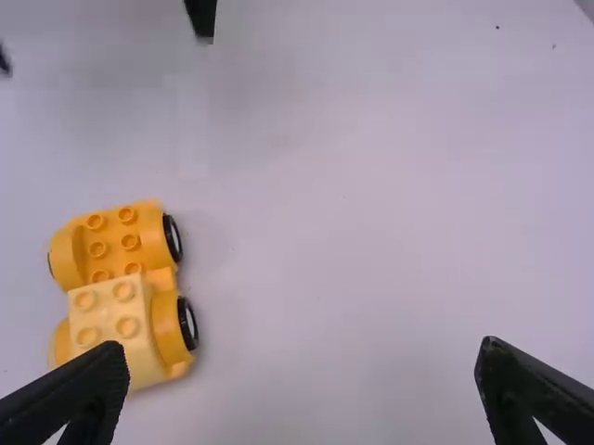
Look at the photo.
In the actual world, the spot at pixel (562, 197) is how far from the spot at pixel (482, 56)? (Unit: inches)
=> Around 5.1 in
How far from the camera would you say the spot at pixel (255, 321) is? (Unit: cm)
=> Around 19.7 cm
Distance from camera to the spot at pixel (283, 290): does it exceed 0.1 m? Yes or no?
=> Yes
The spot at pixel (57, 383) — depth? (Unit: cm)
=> Around 7.0 cm
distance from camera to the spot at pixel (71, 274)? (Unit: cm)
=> Around 17.4 cm
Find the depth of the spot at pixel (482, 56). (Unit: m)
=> Around 0.289 m
